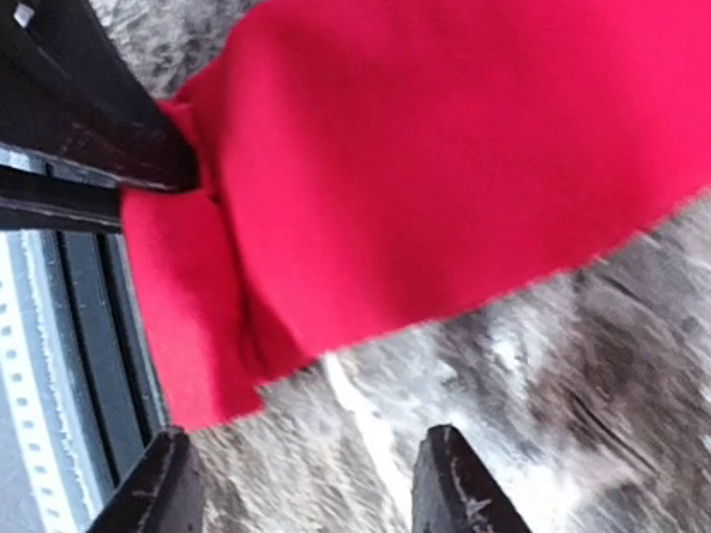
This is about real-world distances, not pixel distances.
| distance between the point at column 62, row 268 and the point at column 674, row 281 | 201 mm |
| distance between the point at column 341, row 391 and the point at column 74, row 323 | 124 mm |
| distance between the point at column 573, row 233 and the point at column 250, row 456 | 104 mm |
| lens-to-point at column 62, row 268 distance | 205 mm |
| farther from viewpoint the point at column 674, row 281 vs the point at column 341, row 391 | The point at column 341, row 391 |
| farther target (the point at column 74, row 323, the point at column 250, row 456) | The point at column 74, row 323 |
